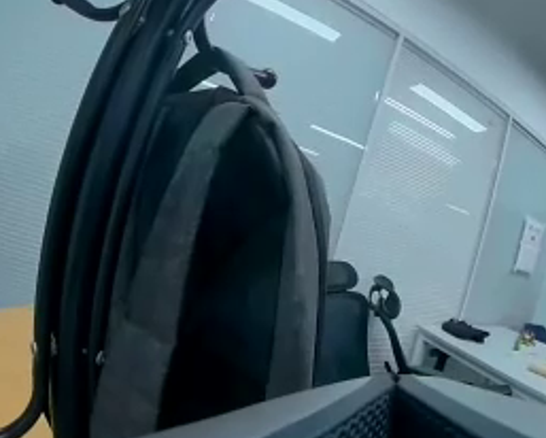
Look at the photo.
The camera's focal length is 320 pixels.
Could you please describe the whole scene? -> This is a tilted view of an office with glass partitions and blinds along the wall. A backpack hangs from a dark stand in the foreground, with a dark office chair behind it. On the right there is a white desk with a few items on it, and a sheet of paper is attached to the wall.
What's the z-distance of the point seen at (154, 26) from the camera? Use m. -> 0.22 metres
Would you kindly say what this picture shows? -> The picture shows a backpack hanging on a dark stand in an office, with a chair, a desk and glass partitions behind it.
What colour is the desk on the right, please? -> It is white.
